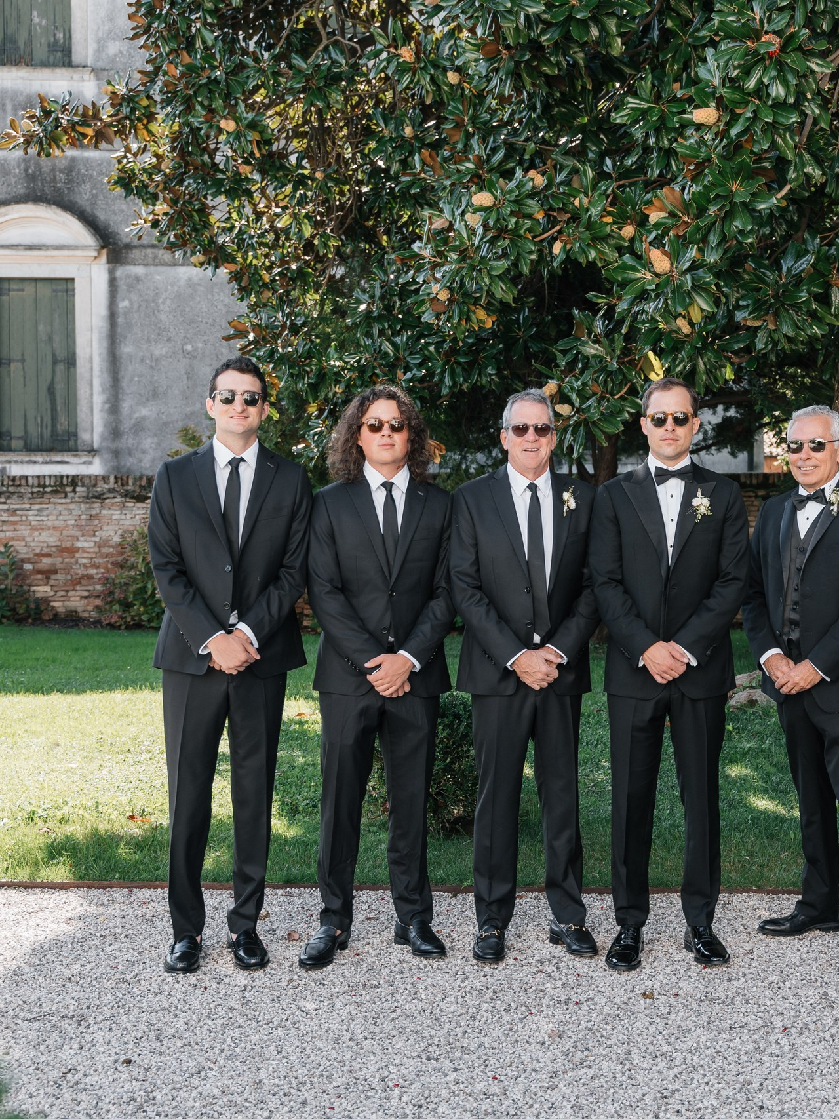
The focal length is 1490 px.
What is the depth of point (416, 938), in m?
4.712
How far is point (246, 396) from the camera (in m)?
4.545
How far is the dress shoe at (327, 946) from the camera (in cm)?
466.6
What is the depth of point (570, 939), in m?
4.744
